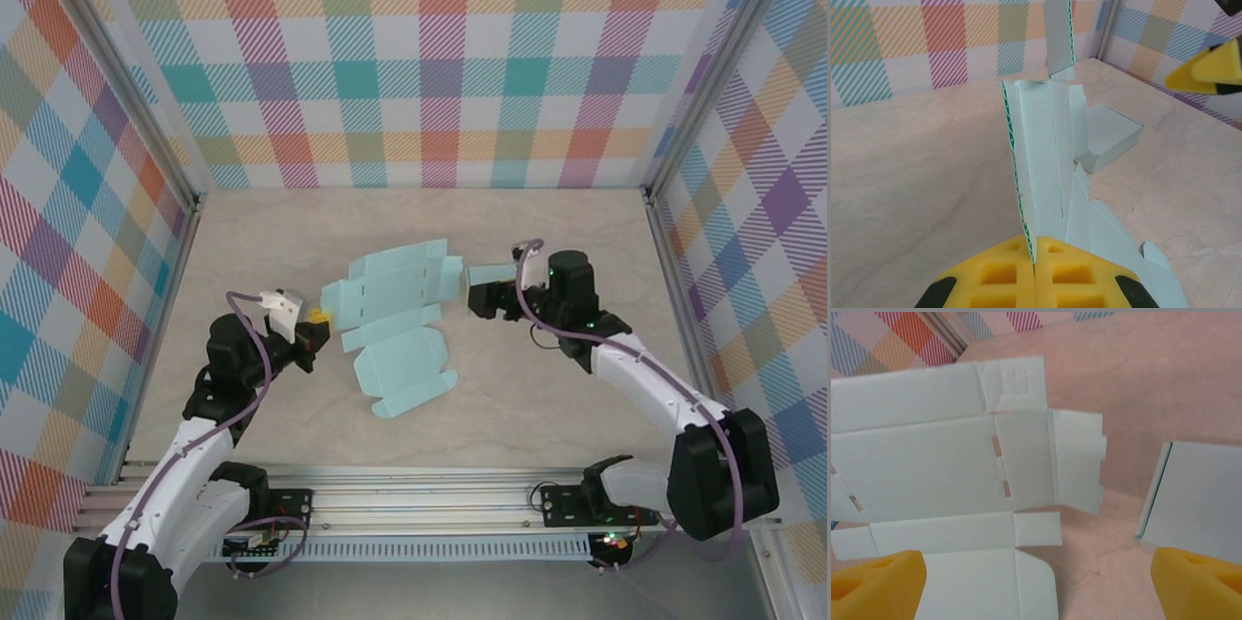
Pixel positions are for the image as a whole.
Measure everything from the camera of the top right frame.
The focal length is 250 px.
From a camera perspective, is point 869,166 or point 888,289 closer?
point 888,289

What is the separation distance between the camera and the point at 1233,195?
42.7 centimetres

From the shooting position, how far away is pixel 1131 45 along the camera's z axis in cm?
82.2

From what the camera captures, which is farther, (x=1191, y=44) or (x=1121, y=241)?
(x=1191, y=44)

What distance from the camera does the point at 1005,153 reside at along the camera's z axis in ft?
1.424

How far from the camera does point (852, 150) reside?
1.288ft

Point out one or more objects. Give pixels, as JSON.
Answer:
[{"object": "paper box", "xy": [1039, 180]}]

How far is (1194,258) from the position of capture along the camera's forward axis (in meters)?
0.326

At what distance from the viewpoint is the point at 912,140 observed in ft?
1.404

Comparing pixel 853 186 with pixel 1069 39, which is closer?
pixel 1069 39

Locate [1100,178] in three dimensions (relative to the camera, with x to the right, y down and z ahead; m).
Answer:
(0.112, 0.039, 0.419)

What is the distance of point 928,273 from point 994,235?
8.2 centimetres

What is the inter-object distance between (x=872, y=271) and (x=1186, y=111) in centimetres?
72.6

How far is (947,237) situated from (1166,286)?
0.264 metres

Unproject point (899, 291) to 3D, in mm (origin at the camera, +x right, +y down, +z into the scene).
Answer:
(-136, 139, 253)

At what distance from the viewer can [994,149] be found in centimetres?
43.7

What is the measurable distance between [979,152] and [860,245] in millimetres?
207

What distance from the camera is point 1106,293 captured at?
0.057m
